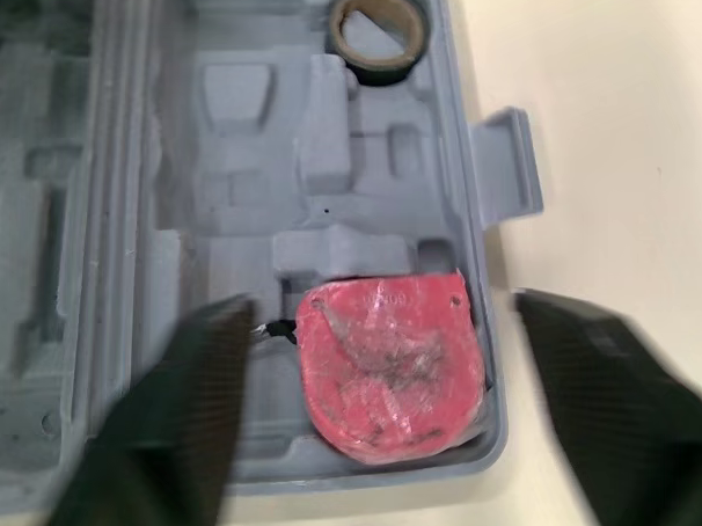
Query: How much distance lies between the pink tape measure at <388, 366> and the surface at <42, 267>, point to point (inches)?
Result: Approx. 4.7 in
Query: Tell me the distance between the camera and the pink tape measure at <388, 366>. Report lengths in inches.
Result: Approx. 5.5 in
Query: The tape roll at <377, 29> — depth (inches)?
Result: Approx. 7.4 in
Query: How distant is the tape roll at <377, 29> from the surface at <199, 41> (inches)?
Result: Approx. 2.9 in
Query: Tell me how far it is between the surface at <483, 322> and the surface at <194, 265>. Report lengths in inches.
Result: Approx. 4.0 in
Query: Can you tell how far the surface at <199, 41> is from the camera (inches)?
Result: Approx. 7.2 in
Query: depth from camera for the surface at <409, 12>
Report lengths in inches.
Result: Approx. 7.4 in
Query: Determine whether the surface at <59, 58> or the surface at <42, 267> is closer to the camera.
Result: The surface at <42, 267>
